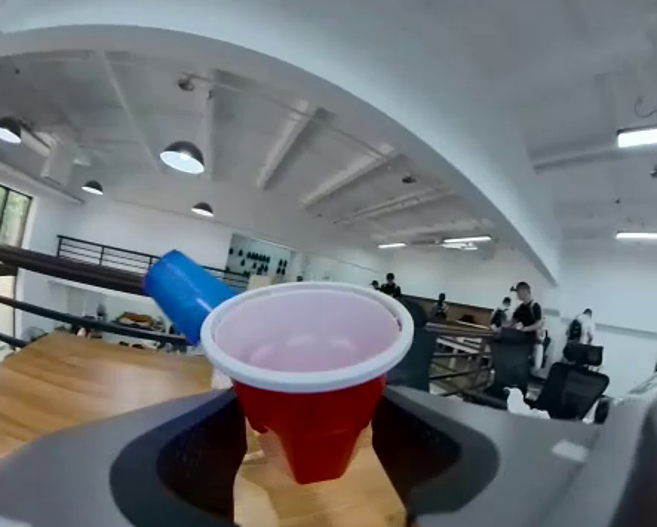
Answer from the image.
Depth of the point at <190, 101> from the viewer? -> The depth is 265.4 centimetres.
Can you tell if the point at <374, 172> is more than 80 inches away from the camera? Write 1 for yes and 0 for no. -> 1
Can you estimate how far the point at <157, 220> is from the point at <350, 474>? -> About 621.3 centimetres.
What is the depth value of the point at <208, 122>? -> Depth: 292.5 centimetres.
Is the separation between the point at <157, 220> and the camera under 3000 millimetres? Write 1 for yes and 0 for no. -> 0
